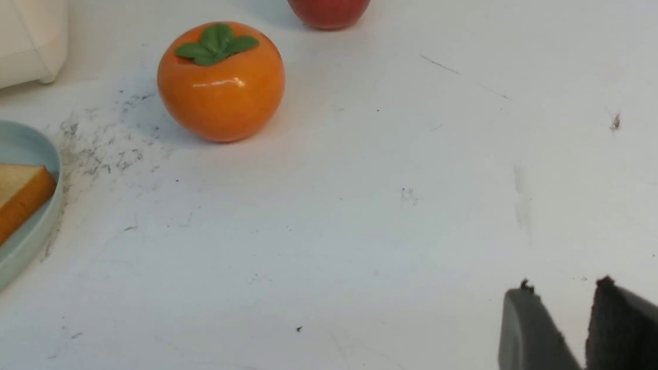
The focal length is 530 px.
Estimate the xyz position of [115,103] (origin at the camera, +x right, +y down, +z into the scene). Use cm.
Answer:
(-16.4, -6.3, 42.6)

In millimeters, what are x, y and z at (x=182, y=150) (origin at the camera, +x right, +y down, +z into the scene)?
(-100, -23, 372)

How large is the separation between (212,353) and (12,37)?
0.29 m

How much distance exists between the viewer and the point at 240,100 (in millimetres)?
338

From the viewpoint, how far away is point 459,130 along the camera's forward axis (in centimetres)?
35.9

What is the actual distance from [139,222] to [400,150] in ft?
0.55

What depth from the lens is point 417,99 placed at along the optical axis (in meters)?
0.39

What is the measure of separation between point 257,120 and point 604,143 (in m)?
0.22

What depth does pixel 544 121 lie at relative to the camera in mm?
356

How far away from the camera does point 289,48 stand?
469 millimetres

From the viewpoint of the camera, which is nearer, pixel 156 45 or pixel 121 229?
pixel 121 229

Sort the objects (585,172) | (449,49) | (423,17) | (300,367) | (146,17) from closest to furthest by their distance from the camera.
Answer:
1. (300,367)
2. (585,172)
3. (449,49)
4. (423,17)
5. (146,17)

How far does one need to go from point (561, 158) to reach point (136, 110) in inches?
11.99

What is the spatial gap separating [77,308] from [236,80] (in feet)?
0.51

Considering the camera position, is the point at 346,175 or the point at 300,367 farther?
the point at 346,175

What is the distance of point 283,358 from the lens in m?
0.24

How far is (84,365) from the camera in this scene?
253 millimetres

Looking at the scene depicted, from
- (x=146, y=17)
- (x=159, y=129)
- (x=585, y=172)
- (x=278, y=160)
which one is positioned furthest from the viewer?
(x=146, y=17)

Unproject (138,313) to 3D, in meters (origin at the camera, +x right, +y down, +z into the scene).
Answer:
(-0.095, 0.065, 0.273)

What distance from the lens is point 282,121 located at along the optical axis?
38.6cm

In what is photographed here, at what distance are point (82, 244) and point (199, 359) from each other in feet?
0.37

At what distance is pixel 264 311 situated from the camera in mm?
265
